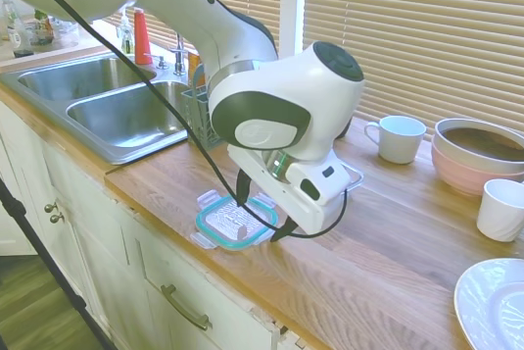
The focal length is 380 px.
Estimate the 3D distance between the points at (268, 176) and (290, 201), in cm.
4.8
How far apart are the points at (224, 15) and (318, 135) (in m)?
0.181
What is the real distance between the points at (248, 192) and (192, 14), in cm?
31.7
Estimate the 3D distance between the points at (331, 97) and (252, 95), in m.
0.088
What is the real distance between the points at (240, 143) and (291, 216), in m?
0.189
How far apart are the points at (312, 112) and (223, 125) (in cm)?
10.0
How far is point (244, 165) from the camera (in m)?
0.599
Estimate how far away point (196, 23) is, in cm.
44.2
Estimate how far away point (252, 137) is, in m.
0.421
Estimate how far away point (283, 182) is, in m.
0.554
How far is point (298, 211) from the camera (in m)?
0.551
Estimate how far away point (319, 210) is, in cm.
50.8
